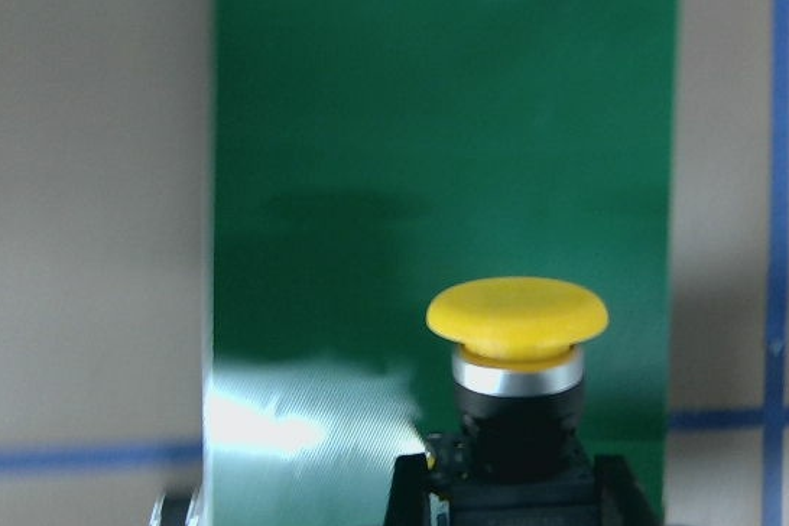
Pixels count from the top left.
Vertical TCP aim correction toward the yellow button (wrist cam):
up
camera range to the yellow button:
0.136m
